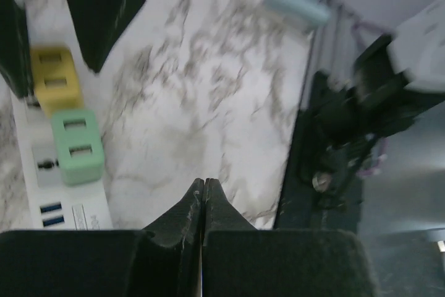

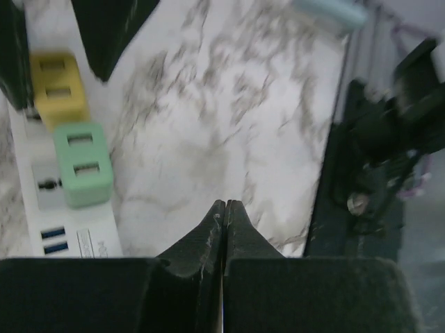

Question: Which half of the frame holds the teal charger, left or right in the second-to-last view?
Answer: left

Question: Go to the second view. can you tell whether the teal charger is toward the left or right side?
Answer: left

